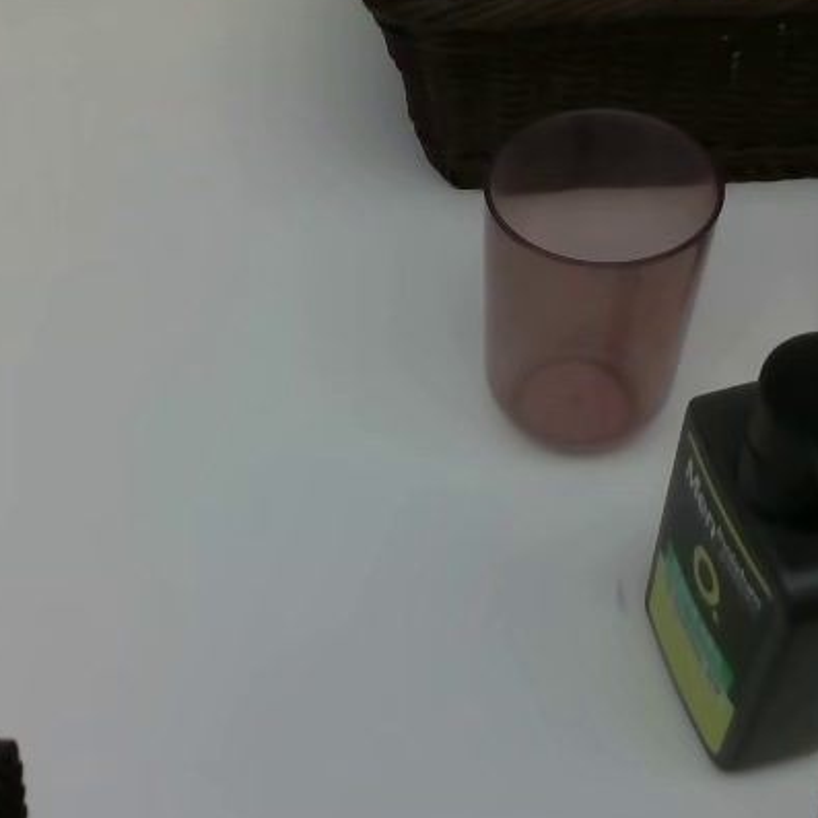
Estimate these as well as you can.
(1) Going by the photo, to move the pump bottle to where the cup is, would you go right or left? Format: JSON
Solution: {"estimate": "left"}
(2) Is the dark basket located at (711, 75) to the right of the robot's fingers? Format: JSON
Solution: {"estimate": true}
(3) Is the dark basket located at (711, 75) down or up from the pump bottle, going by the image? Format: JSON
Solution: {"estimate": "up"}
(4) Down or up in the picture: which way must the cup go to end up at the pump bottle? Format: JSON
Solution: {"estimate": "down"}
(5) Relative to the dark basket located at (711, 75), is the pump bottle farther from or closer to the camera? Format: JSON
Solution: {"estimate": "closer"}
